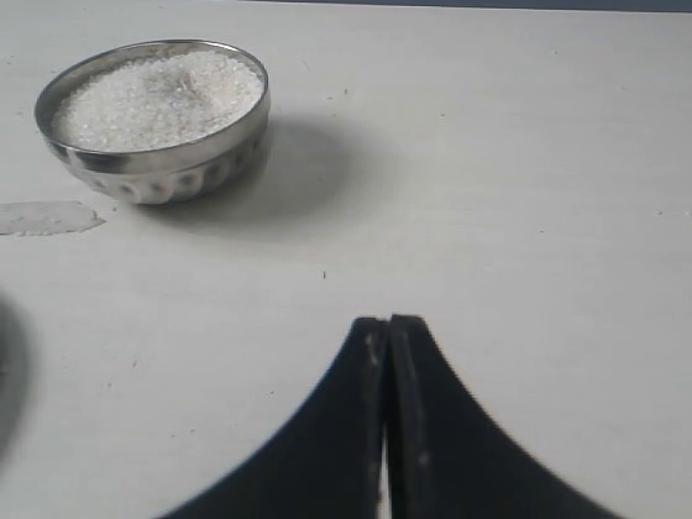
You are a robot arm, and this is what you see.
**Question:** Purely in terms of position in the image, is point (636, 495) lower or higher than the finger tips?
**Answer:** lower

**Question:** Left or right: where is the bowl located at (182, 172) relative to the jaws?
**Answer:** left

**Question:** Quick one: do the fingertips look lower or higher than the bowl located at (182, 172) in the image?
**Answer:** lower

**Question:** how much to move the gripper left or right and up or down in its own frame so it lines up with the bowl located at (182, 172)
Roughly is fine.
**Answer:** 12 cm left and 4 cm down

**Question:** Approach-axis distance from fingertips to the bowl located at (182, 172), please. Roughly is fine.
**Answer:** 24 cm

